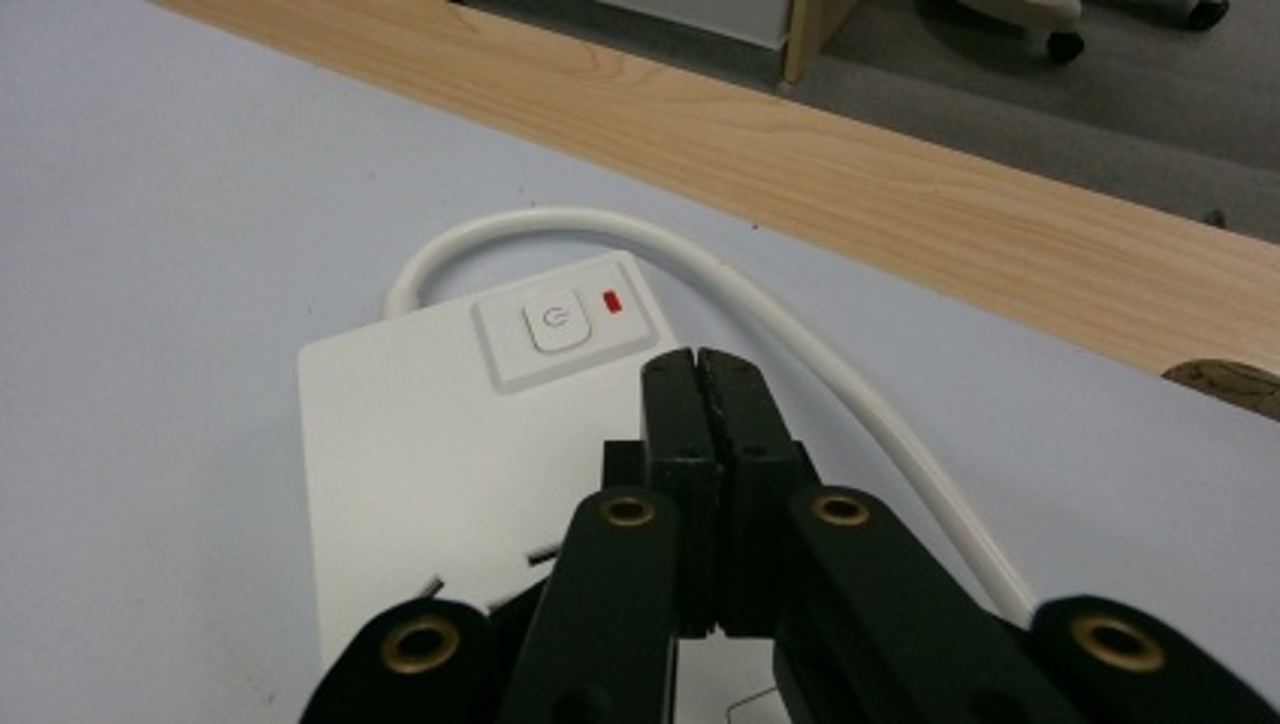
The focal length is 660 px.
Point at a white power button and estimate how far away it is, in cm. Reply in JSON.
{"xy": [553, 309], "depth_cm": 15.5}
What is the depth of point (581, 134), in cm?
27.5
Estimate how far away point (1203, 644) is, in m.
0.132
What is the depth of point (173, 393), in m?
0.180
